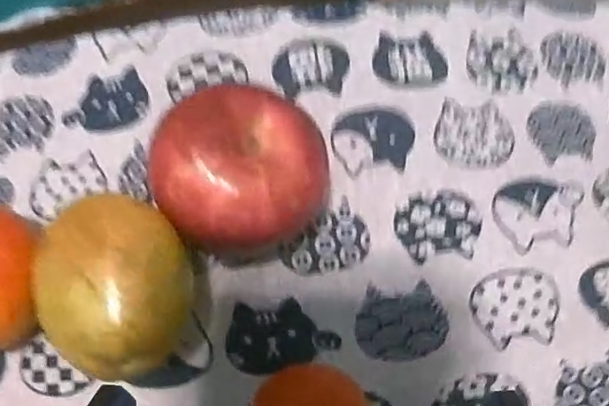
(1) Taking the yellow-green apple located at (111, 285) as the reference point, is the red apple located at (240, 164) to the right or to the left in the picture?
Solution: Right.
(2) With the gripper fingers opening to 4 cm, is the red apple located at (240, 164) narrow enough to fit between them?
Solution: No.
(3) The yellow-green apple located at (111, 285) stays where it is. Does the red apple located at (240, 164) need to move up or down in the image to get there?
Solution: Down.
